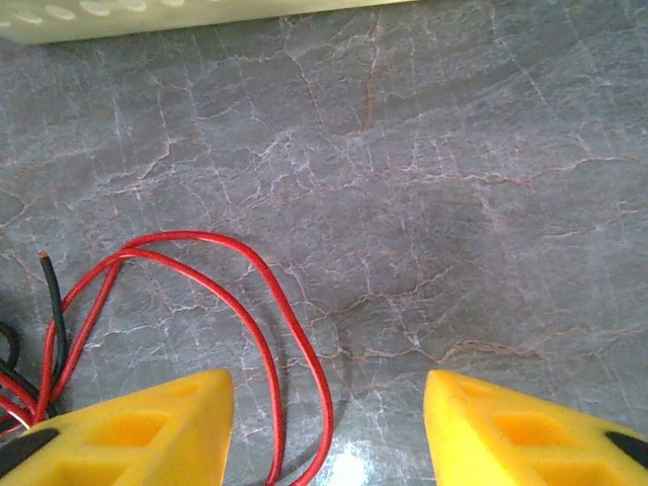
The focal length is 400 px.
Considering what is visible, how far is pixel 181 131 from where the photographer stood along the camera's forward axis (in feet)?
0.504

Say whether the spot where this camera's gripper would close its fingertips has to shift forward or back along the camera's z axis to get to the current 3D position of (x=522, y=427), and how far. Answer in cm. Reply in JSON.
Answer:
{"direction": "back", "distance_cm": 2.2}

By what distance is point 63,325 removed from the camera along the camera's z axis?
16.4cm

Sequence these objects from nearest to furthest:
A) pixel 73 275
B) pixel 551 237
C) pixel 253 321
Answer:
pixel 551 237 → pixel 253 321 → pixel 73 275

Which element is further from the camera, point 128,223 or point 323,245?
point 128,223

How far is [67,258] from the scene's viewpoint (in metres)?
0.167

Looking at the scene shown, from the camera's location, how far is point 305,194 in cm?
14.1

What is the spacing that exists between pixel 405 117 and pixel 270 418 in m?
0.116

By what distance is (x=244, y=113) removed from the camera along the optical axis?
0.147 meters

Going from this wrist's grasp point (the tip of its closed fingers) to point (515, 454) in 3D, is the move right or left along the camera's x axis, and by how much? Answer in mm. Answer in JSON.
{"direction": "right", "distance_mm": 27}

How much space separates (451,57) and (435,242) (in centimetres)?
6.1

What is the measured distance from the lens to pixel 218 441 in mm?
83

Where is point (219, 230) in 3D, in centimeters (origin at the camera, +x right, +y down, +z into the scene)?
(-4.1, -0.4, 14.9)

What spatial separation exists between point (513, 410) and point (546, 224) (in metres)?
0.070

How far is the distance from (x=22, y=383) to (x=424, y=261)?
17.5cm

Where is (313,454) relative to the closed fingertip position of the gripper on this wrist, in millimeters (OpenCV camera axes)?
(-6, 40, 46)

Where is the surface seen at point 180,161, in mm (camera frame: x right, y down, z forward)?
(-57, -30, 153)

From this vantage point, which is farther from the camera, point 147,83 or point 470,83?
point 147,83

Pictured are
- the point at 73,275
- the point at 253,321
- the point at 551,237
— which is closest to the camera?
the point at 551,237

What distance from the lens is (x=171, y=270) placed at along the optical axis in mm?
154

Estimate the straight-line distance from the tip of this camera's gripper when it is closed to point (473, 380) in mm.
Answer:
32

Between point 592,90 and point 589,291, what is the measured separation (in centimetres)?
6.0

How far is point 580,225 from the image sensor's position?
11.9cm

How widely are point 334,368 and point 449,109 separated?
3.74 inches

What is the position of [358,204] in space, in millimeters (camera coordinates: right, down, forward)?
(11, -12, 136)

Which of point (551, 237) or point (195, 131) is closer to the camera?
point (551, 237)

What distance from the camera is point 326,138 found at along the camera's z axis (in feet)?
0.455
